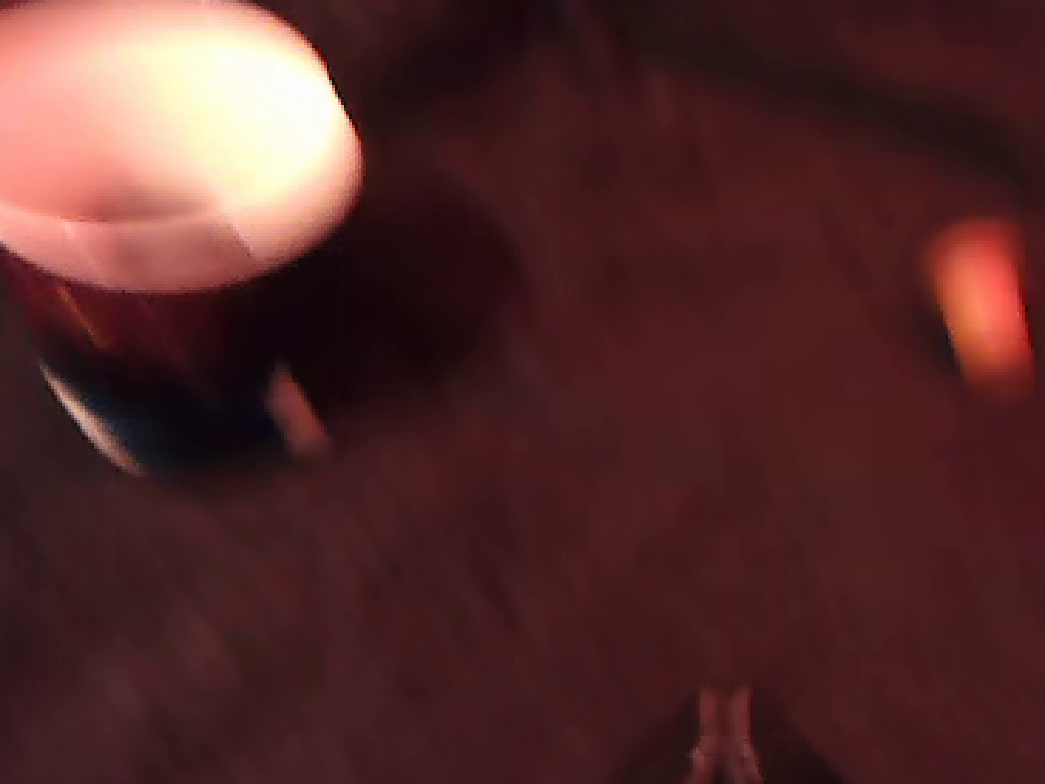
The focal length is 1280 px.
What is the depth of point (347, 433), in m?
0.324
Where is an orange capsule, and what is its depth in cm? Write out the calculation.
Location: (983, 296)
Endpoints: (930, 313), (1023, 303)
Apparent size = √((1023 - 930)² + (313 - 303)²) = 94 px
True size ≈ 2.8 cm
Distance from the camera = focal length · true size / apparent size = 1280 · 2.8 / 94 = 38.1 cm
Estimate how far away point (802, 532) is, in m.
0.327
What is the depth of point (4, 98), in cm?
28.0
